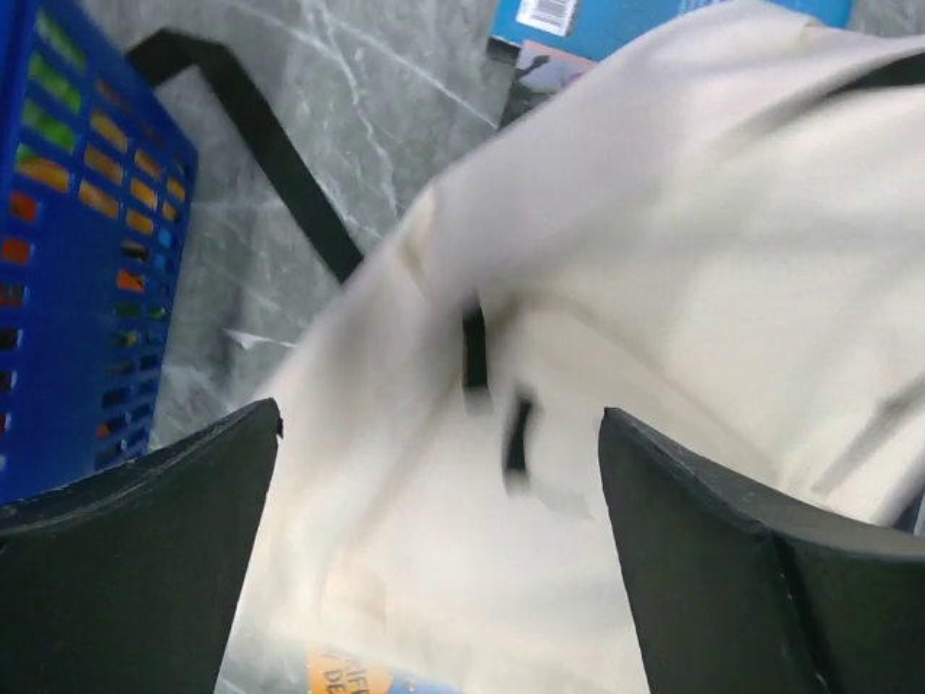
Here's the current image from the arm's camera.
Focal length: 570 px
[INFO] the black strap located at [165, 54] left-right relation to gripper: left
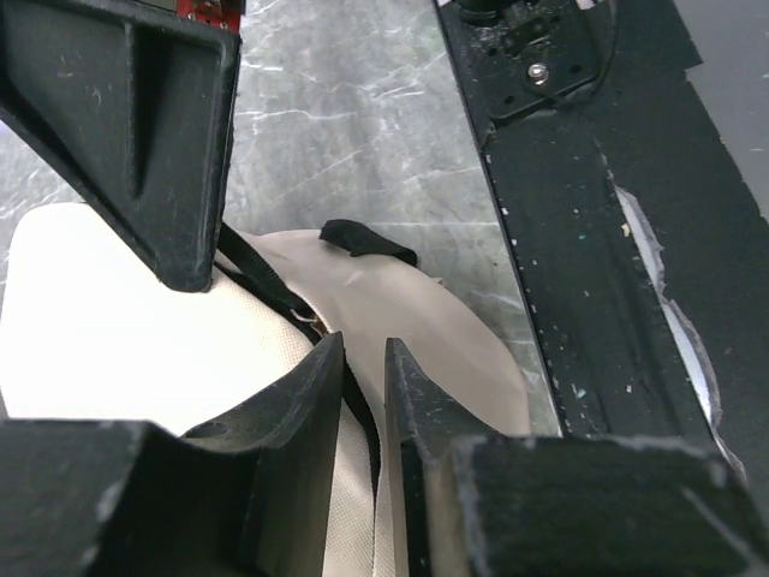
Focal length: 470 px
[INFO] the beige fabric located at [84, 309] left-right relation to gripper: left
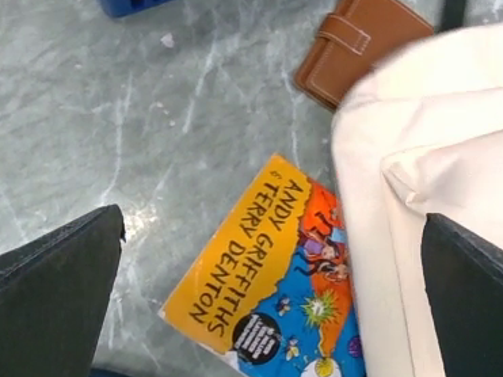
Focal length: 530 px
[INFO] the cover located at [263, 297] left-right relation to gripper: left
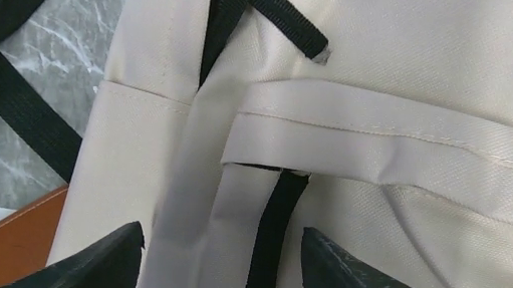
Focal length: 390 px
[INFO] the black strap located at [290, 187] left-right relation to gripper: right
